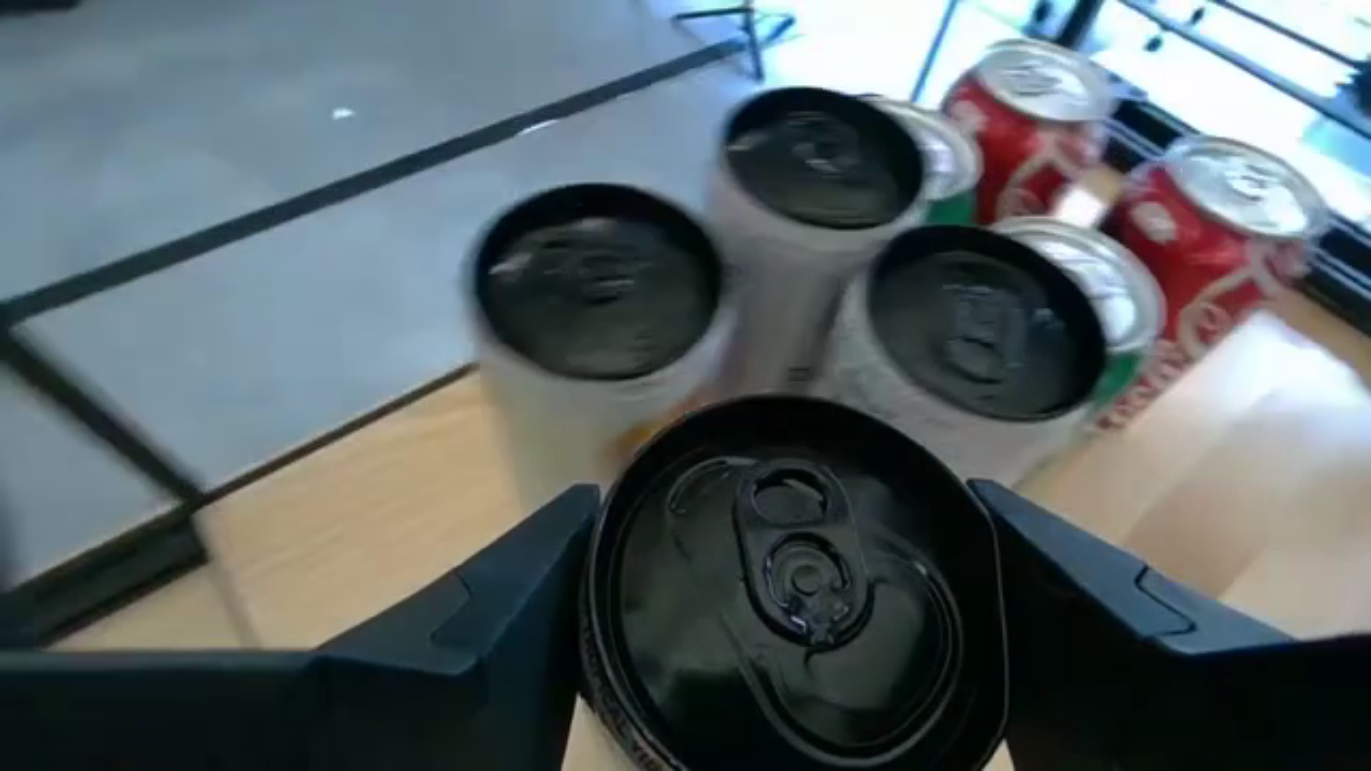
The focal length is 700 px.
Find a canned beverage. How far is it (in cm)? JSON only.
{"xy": [1215, 215], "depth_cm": 23.2}
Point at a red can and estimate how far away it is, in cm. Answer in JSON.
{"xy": [1031, 99], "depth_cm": 26.1}
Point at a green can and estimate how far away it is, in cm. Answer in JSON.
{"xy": [950, 148], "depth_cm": 23.6}
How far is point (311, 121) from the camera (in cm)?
169.5
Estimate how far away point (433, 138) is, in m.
1.712
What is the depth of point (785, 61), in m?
2.141
